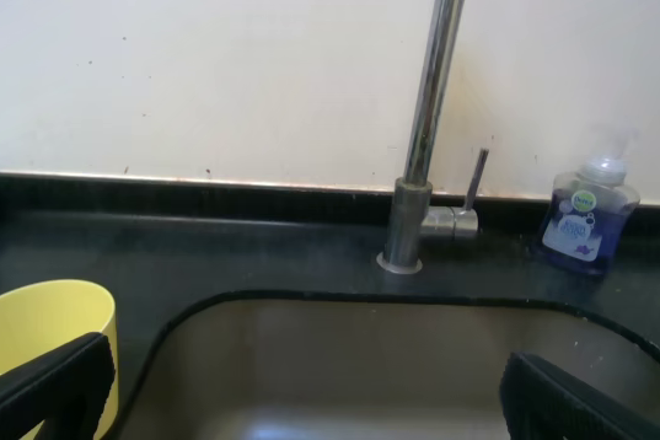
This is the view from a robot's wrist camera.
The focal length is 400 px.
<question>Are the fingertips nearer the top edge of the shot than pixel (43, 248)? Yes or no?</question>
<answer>no</answer>
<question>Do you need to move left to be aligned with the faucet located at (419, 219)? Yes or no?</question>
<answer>no</answer>
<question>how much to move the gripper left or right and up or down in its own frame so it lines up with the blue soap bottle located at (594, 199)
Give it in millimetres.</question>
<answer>right by 296 mm, down by 101 mm</answer>
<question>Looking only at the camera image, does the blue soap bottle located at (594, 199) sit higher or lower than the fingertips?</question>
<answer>higher</answer>
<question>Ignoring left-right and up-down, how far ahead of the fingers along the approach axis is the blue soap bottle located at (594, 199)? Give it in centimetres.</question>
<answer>about 31.7 cm</answer>
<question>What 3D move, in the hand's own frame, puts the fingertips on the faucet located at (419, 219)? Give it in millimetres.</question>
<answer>right by 108 mm, down by 113 mm, forward by 291 mm</answer>
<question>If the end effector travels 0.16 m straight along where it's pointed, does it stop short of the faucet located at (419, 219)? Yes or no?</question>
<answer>yes</answer>
